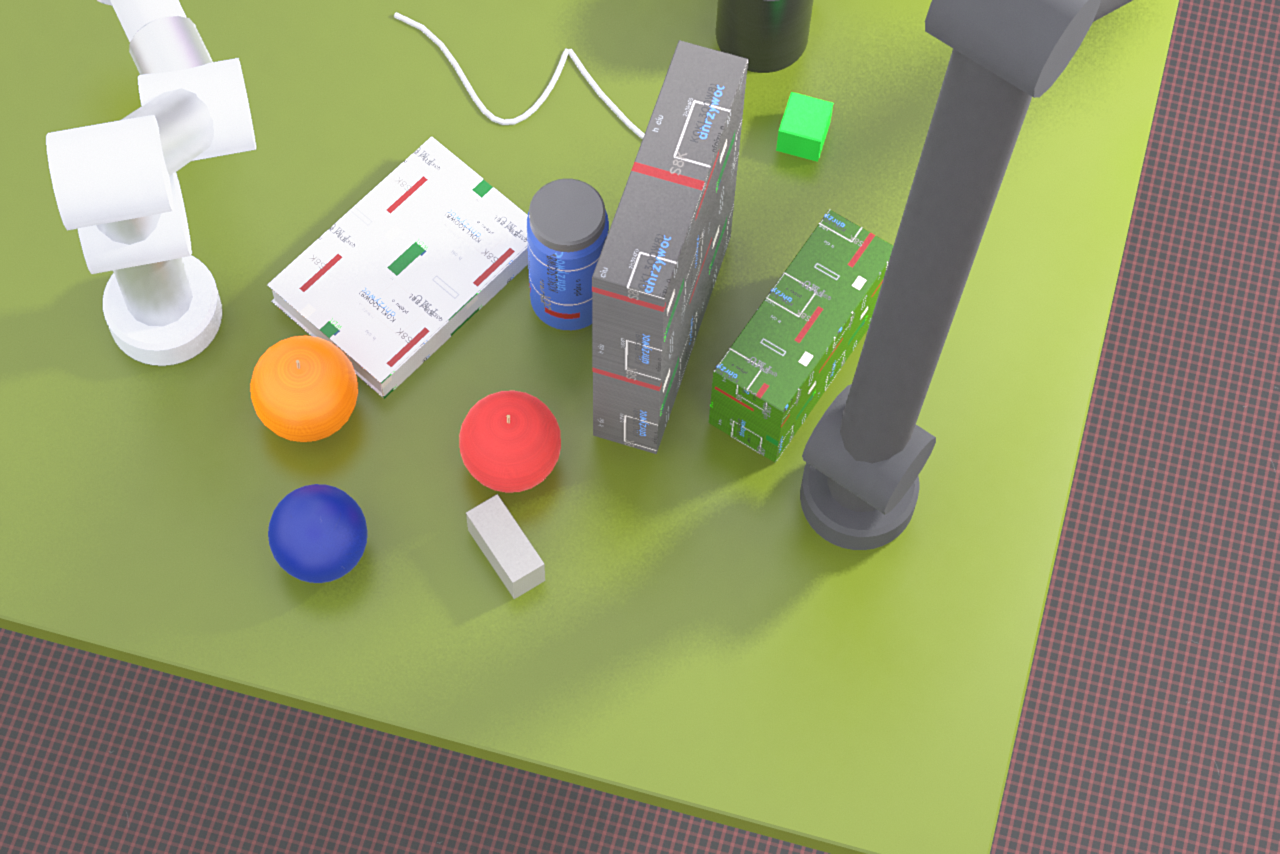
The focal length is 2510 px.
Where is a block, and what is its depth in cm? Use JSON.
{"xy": [505, 546], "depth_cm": 189.2}
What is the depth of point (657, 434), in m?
1.929
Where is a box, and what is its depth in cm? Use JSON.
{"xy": [799, 336], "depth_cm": 190.1}
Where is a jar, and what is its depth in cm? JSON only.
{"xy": [565, 251], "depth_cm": 188.7}
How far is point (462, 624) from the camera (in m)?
1.903
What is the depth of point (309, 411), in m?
1.905
